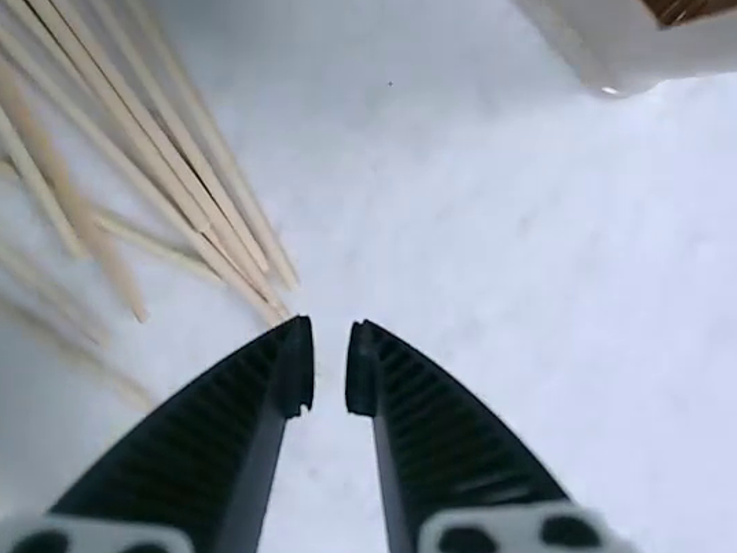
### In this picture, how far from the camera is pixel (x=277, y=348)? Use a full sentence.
Relative to the camera, pixel (x=277, y=348) sits at a depth of 12 centimeters.

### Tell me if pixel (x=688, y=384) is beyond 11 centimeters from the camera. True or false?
true

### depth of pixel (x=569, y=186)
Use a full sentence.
In this image, the depth of pixel (x=569, y=186) is roughly 24 centimeters.

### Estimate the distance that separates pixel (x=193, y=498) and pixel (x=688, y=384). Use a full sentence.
The distance of pixel (x=193, y=498) from pixel (x=688, y=384) is about 23 centimeters.

